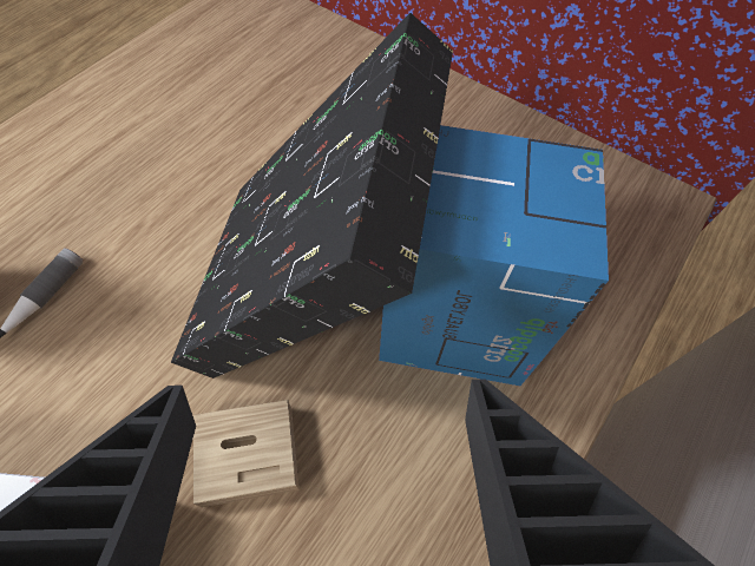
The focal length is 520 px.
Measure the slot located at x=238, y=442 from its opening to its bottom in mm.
11 millimeters
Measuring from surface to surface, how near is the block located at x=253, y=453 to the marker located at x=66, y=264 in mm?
163 millimeters
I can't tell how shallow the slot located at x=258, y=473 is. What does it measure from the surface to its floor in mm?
3 millimeters
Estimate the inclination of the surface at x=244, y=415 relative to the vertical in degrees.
90°
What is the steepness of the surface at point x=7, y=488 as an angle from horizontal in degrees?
0°
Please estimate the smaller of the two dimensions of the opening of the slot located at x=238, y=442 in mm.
6 millimeters
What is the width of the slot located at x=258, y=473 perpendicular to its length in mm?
7 millimeters
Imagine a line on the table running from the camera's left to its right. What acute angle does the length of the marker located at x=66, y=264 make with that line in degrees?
64°
